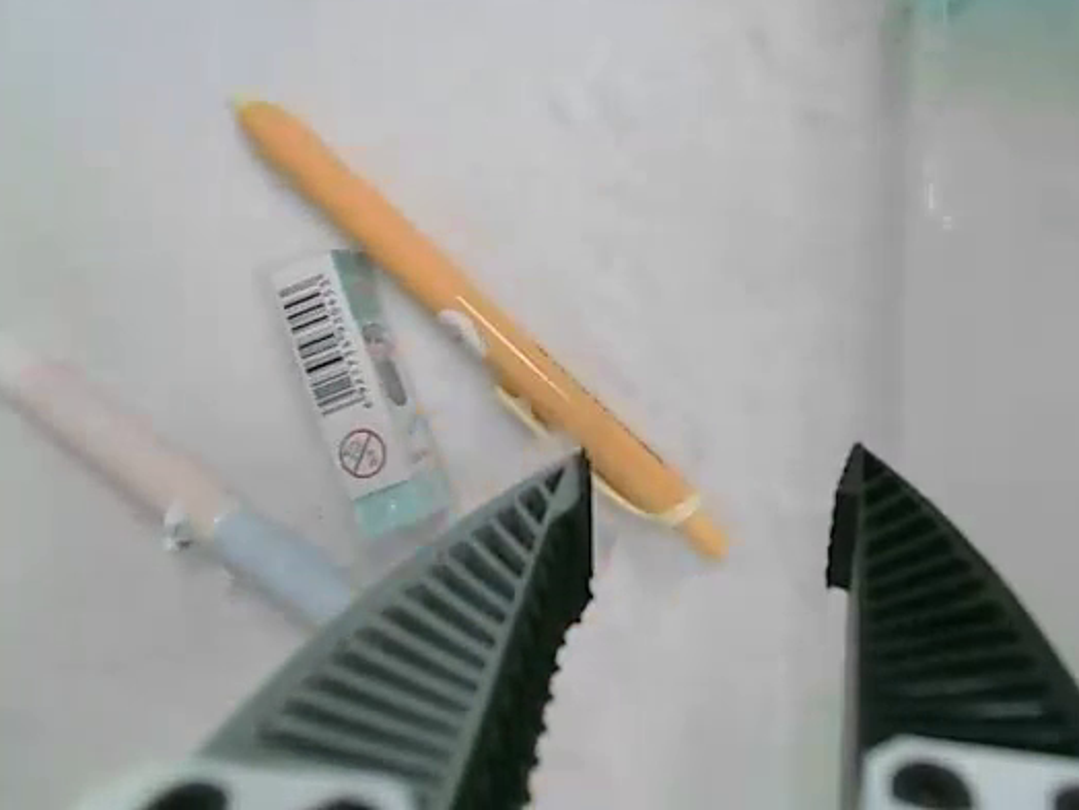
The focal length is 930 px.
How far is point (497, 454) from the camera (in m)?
0.204
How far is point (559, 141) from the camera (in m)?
0.198
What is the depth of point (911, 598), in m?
0.099
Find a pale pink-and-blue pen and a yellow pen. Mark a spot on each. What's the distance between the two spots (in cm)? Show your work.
Pale pink-and-blue pen: at (143, 460), depth ~ 21.2 cm
Yellow pen: at (472, 328), depth ~ 20.0 cm
Difference across the image ~ 8.3 cm
Depth difference = 21.2 - 20.0 = 1.2 cm
Total distance = sqrt(difference across the image**2 + depth difference**2) = sqrt(8.3**2 + 1.2**2) = 8.4 cm
